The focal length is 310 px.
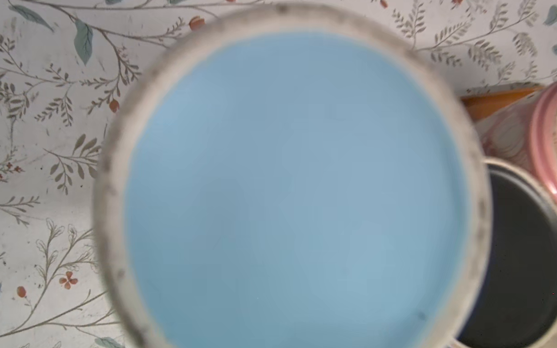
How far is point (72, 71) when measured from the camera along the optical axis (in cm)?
26.8

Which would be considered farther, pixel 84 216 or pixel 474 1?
pixel 474 1

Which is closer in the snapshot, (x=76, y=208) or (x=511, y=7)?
(x=76, y=208)

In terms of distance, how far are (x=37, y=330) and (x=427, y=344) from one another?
27.9 centimetres

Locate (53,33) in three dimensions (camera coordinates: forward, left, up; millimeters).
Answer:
(272, 195, 113)

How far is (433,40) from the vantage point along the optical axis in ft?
1.05

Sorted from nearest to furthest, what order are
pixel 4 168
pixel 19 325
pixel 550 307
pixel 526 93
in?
pixel 550 307, pixel 19 325, pixel 4 168, pixel 526 93

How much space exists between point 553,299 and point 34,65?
39.7 centimetres

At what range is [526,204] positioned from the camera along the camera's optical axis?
0.556 ft

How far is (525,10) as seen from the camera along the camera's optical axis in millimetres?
344

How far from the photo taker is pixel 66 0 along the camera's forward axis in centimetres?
27.9

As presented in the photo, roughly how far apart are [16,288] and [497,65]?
477mm

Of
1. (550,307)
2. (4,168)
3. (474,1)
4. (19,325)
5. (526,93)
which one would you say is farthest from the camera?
(474,1)

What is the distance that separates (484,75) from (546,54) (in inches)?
3.27

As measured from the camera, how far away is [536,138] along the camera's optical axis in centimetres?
17.6

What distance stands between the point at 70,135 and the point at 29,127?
32 millimetres

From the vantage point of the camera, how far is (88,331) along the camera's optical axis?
22.9 cm

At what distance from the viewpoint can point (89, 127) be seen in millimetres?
260

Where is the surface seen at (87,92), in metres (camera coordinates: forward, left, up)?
(0.266, 0.163, 0.065)

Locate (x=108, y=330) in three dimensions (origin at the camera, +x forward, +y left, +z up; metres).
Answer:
(0.231, 0.130, -0.113)

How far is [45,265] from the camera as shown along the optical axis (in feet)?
0.77

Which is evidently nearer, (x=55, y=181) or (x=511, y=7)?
(x=55, y=181)

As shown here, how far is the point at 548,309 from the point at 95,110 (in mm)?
337
